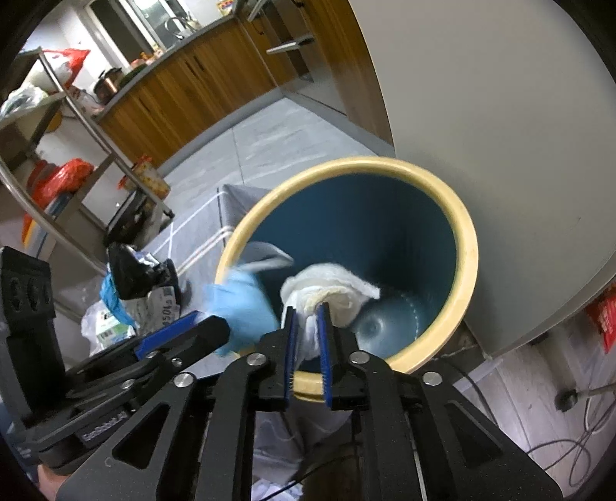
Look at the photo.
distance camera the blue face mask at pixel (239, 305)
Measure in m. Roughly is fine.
0.15 metres

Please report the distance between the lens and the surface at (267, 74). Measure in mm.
1284 millimetres

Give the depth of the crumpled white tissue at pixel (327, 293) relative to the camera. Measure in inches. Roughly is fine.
5 inches

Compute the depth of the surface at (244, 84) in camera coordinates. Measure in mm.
1284 millimetres

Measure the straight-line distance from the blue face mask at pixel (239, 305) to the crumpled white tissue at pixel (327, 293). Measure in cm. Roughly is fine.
6 centimetres

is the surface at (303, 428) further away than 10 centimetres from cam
yes

